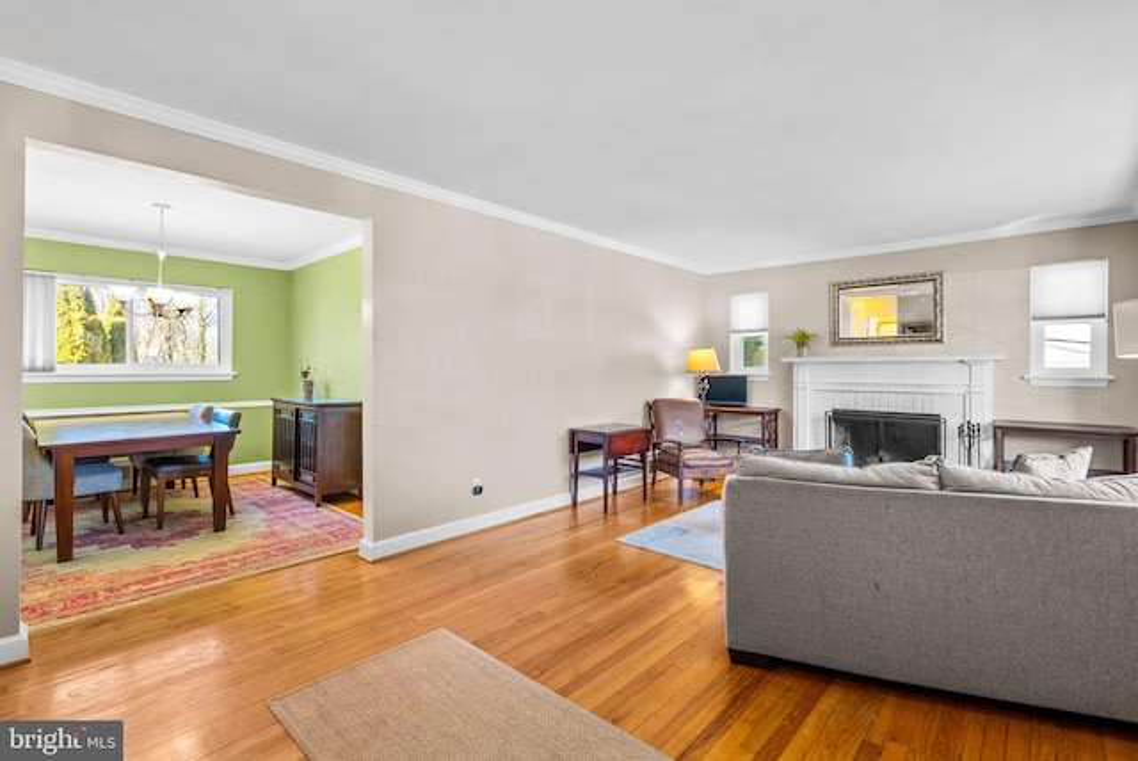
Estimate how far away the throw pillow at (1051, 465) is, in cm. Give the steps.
Edge pixels: (1012, 462), (1091, 462)
Physical size ≈ 33.4 cm
Size in pixels = 1091 - 1012 = 79 px
Focal length ≈ 530 px
Distance from the camera = focal length · physical size / size in pixels = 530 · 33.4 / 79 = 224.1 cm
